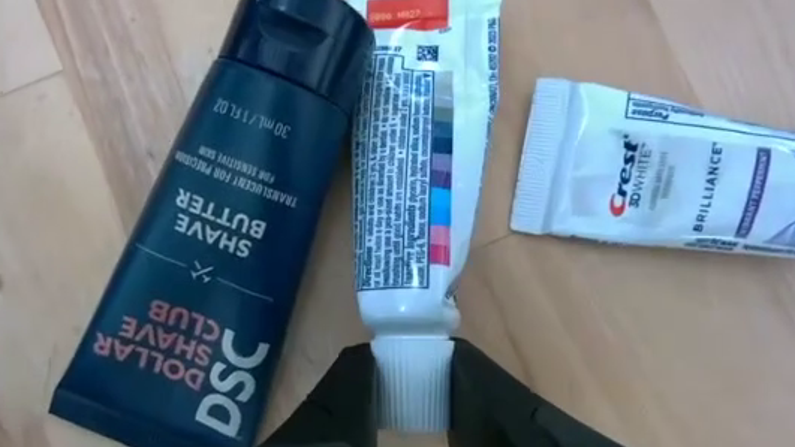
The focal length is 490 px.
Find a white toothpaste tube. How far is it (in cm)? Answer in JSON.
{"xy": [650, 172], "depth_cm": 10.4}
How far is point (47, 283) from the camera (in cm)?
11.2
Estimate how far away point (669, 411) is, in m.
0.110
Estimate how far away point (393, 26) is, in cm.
9.6
